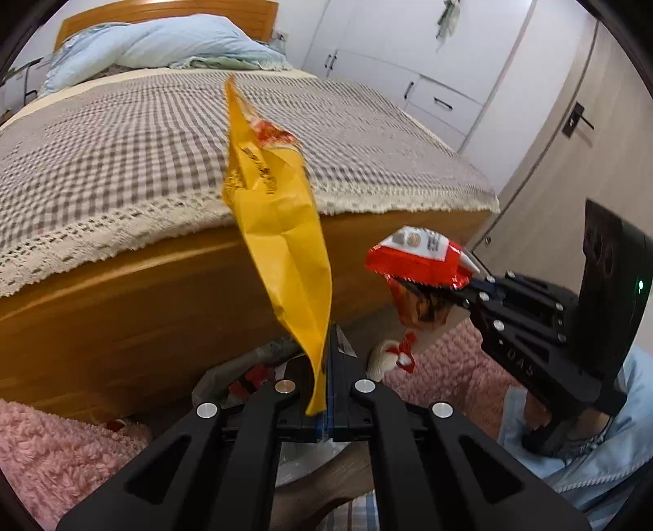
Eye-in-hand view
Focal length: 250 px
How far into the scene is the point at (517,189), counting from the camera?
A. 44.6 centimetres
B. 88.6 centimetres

B. 88.6 centimetres

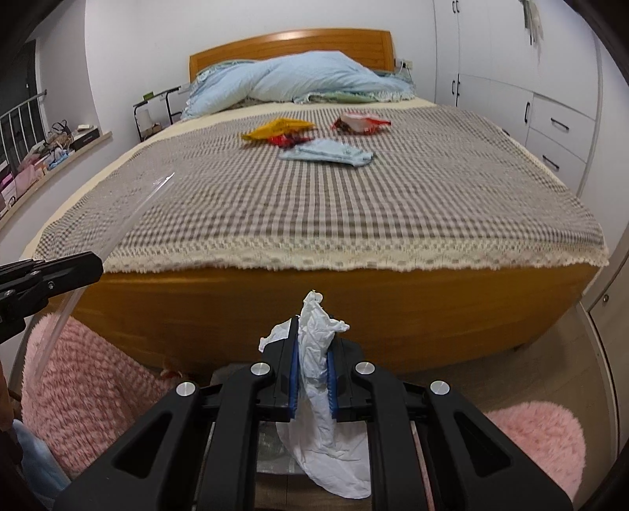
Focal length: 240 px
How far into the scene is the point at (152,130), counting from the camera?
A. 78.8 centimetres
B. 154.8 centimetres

B. 154.8 centimetres

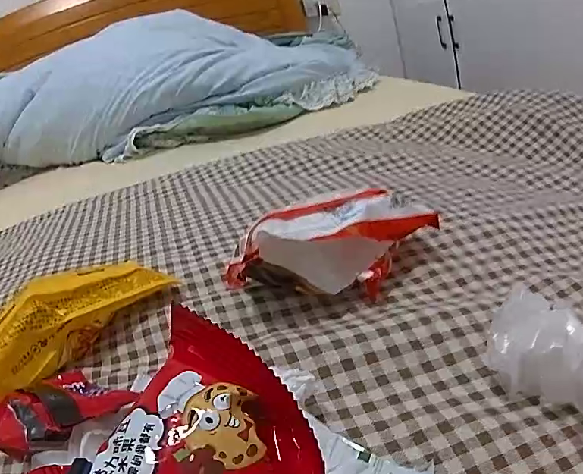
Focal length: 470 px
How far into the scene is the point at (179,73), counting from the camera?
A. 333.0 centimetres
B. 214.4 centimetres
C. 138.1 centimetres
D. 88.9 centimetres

D. 88.9 centimetres

